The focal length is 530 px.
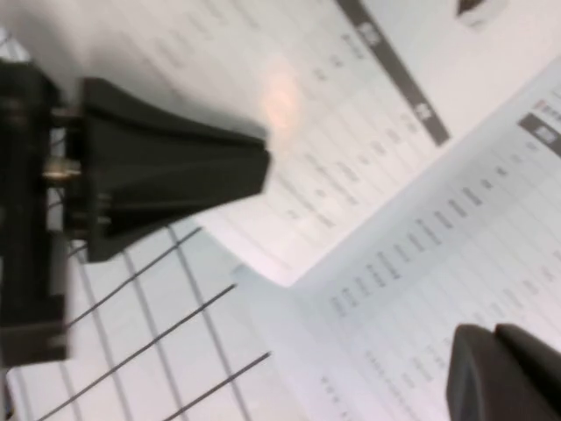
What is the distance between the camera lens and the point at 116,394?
0.37m

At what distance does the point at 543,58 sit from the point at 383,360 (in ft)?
0.54

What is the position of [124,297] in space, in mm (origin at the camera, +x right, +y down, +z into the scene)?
(-112, 55, 386)

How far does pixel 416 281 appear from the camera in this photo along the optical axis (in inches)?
10.15

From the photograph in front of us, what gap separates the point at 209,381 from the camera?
13.22 inches

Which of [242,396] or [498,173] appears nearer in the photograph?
[498,173]

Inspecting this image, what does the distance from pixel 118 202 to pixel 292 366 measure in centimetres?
15.3

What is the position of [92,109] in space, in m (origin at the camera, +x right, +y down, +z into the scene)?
(-0.063, -0.038, 0.180)

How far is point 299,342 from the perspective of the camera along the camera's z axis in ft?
0.97

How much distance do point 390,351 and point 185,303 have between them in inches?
6.10

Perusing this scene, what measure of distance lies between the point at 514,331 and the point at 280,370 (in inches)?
8.46

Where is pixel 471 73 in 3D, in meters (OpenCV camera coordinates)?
(0.092, -0.072, 0.258)

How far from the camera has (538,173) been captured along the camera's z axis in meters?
0.24

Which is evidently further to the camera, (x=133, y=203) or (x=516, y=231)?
(x=516, y=231)

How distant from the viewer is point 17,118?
162 mm

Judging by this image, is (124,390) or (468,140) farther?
(124,390)

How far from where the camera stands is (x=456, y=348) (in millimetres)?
114

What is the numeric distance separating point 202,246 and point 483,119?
0.631 feet

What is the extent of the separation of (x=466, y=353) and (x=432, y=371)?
0.15 meters

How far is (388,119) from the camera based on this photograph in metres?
0.26

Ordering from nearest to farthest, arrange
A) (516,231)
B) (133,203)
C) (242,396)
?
(133,203) < (516,231) < (242,396)

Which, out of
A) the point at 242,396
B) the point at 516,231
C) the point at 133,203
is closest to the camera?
the point at 133,203

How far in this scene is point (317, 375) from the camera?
29.0 cm
